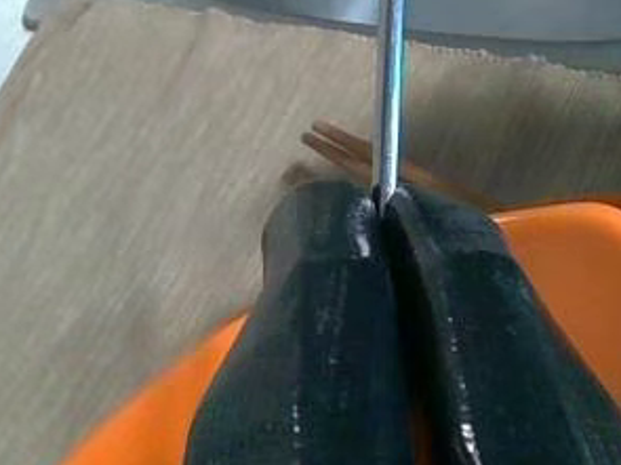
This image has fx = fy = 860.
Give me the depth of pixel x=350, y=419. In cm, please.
About 6.2 centimeters.
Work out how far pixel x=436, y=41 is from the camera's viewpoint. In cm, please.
29.7 centimeters from the camera.
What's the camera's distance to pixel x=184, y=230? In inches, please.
About 11.9 inches from the camera.
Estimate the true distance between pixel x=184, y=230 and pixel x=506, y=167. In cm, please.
Roughly 11.6 centimeters in a straight line.
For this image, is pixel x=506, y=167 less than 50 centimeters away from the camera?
yes
